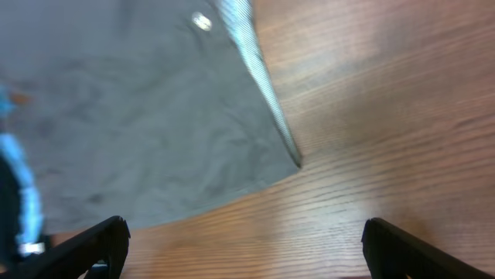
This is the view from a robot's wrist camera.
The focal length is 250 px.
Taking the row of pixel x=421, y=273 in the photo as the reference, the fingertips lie above it.
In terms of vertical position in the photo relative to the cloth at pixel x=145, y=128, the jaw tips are further down.
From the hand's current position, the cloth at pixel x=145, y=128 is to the left.
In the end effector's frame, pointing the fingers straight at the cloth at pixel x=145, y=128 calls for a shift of 160 millimetres to the left and 78 millimetres down.
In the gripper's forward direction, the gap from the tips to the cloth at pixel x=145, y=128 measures 293 millimetres.
